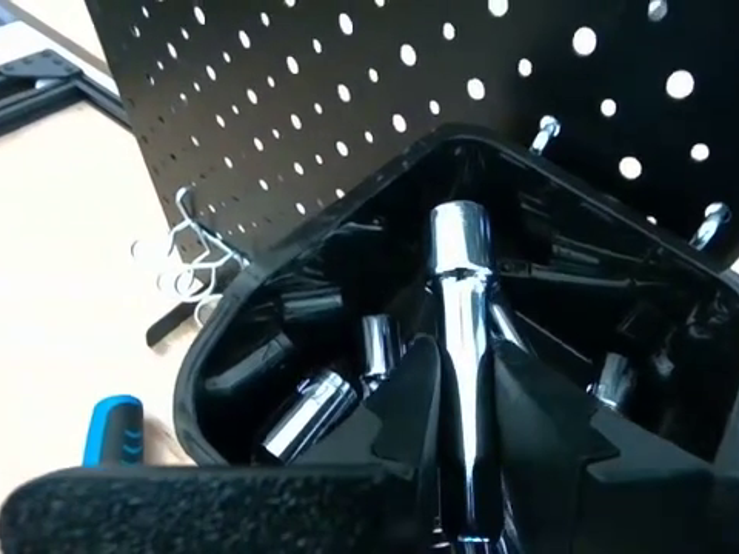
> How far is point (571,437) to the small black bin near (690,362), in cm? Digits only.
8.7
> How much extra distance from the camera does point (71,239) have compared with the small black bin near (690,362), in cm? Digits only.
34.9
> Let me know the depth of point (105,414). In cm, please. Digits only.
34.0
